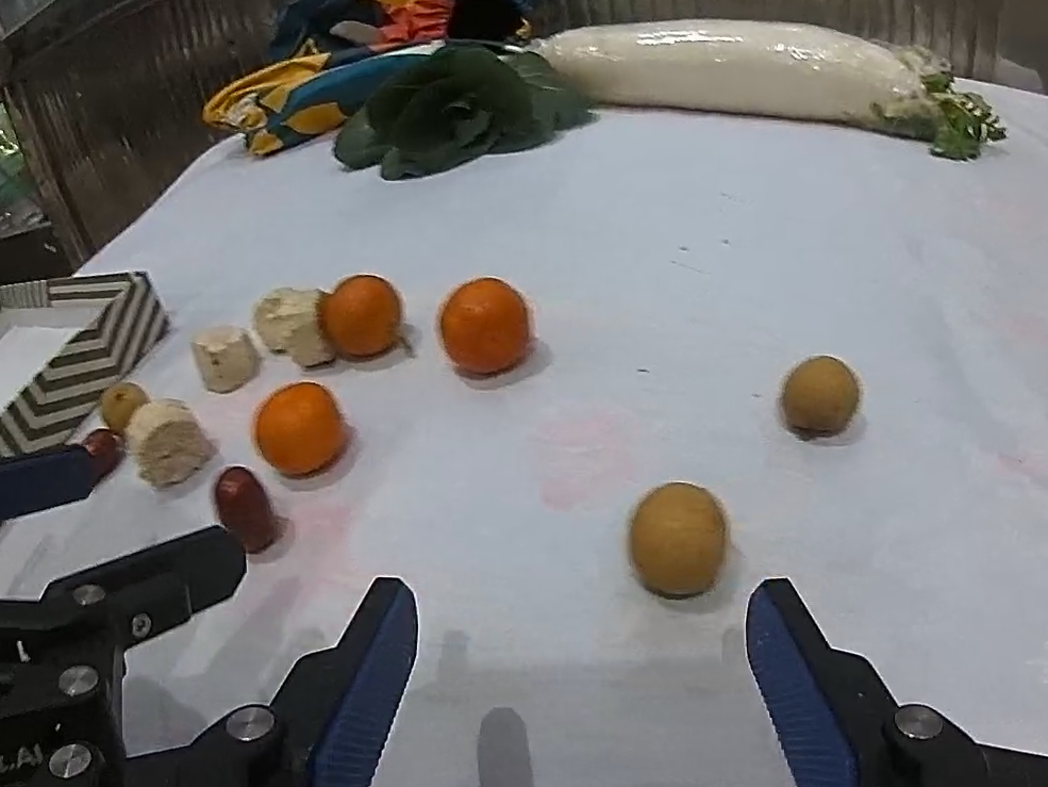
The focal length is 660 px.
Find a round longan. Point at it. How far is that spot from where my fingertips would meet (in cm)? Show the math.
Where the fingertips would meet: at (576, 607), depth ≈ 12.9 cm
Round longan: at (678, 539), depth ≈ 15.1 cm
Ahead = object depth − fingertip depth = 15.1 − 12.9 = 2.2 cm
Right of the fingertips ≈ 2.4 cm
Down from the fingertips ≈ -1.0 cm
Straight-line distance = √(ahead² + right² + down²) = √(2.2² + 2.4² + (-1.0)²) = 3.4 cm
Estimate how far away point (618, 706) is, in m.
0.14
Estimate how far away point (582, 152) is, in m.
0.39
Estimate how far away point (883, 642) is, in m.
0.14
